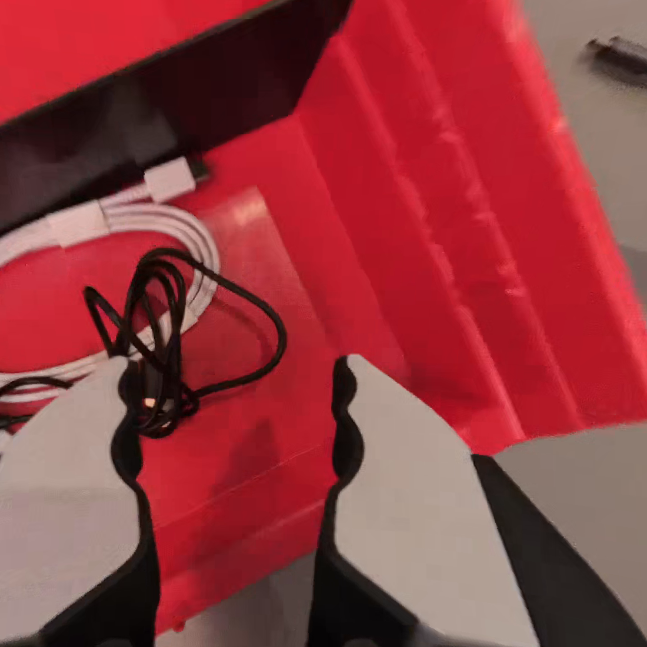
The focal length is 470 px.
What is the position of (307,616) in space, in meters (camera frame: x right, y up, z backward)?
(-0.008, -0.134, -0.198)

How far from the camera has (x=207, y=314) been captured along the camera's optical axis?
0.648 ft

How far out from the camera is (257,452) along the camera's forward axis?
0.198 m

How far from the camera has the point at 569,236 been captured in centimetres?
13.1

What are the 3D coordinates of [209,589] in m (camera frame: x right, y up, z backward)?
(-0.038, -0.089, -0.141)

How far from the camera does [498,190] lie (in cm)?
14.3

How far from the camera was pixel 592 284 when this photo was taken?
13.0 cm

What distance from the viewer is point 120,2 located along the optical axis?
0.201 metres

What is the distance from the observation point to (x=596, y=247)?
0.416 feet

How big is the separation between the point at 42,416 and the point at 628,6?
0.302 m

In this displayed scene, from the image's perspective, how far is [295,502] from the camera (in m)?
0.161

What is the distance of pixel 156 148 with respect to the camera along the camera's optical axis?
0.175 meters

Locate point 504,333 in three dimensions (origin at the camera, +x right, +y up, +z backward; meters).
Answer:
(0.054, -0.006, -0.161)
